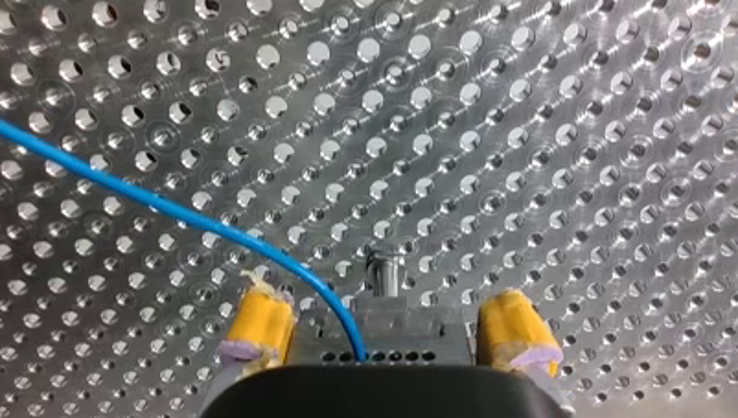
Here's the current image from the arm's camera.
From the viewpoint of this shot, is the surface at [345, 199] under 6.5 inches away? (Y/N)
N
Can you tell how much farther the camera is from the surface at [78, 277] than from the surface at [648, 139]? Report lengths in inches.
The surface at [78, 277] is farther by 1.5 inches.
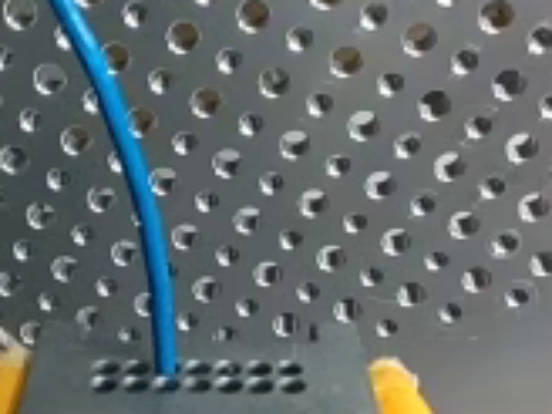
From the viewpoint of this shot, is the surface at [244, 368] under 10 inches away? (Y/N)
Y
